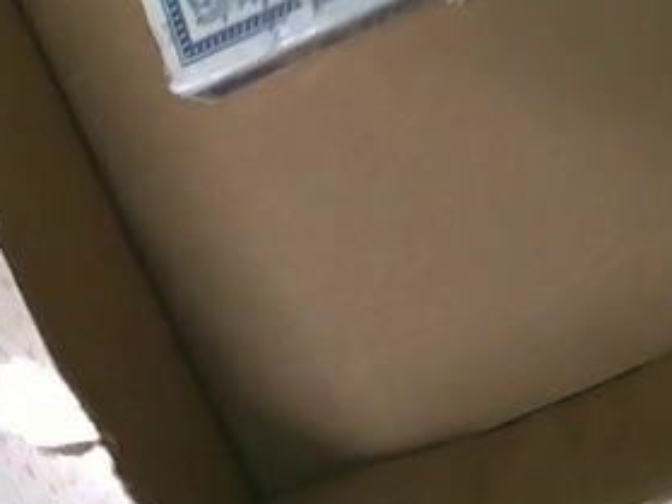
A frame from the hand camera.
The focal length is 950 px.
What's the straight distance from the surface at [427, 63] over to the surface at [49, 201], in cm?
It's about 9 cm.

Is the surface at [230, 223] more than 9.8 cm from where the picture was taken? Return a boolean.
true

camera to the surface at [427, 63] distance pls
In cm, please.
Around 21 cm.

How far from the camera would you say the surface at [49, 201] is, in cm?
Close to 22 cm.

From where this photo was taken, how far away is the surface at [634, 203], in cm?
20 cm or so.

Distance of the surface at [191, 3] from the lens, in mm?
Roughly 204 mm.

